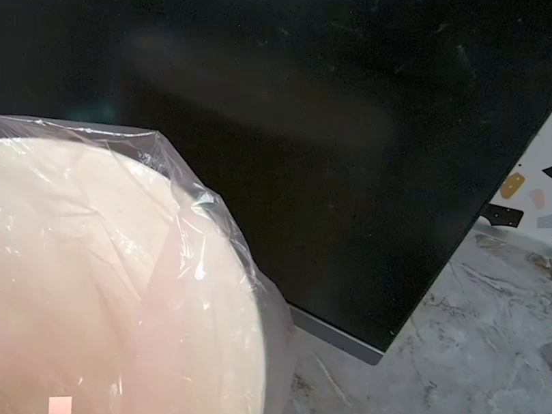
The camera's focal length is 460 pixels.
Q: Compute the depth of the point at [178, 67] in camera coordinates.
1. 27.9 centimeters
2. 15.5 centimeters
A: 1
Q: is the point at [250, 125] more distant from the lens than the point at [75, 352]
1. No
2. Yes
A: 1
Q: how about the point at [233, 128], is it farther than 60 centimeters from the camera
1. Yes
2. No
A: 2
